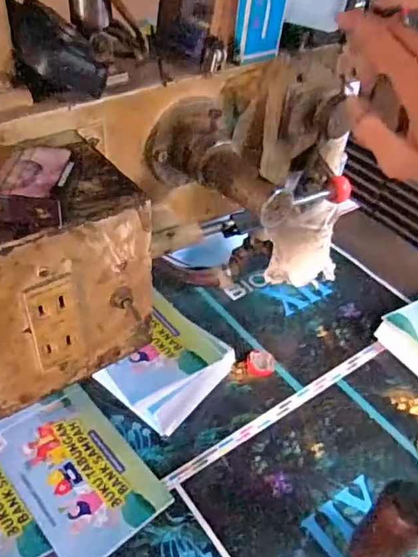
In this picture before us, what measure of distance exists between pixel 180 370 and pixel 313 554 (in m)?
0.20

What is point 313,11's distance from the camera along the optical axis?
0.44 m

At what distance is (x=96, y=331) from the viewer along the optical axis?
32.6 cm

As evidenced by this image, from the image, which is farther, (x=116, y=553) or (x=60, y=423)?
(x=60, y=423)

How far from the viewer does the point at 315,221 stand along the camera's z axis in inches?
23.27

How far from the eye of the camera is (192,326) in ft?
1.81

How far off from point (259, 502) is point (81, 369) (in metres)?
0.24

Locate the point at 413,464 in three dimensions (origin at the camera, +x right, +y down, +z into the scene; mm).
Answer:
(204, 187, 528)

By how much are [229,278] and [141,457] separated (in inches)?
9.44

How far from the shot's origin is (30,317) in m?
0.28

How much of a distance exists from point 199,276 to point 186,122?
26.4 centimetres

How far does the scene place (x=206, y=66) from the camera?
1.247 feet

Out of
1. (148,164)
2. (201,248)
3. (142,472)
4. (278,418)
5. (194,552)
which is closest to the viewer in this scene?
(148,164)

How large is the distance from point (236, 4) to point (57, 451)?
419mm

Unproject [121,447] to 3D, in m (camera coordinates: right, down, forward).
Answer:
(-0.087, 0.168, 0.502)

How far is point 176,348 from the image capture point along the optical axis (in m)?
0.53

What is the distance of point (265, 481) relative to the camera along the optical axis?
19.57 inches

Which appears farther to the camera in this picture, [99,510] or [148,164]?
[99,510]

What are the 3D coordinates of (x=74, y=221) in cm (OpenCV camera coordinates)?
(-7.1, -3.0, 26.6)

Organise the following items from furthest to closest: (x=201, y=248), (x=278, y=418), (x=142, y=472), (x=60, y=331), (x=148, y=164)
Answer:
(x=201, y=248), (x=278, y=418), (x=142, y=472), (x=148, y=164), (x=60, y=331)

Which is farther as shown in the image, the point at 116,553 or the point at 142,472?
the point at 142,472

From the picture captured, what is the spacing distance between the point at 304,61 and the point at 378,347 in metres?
0.35

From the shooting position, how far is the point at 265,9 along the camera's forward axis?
381 millimetres
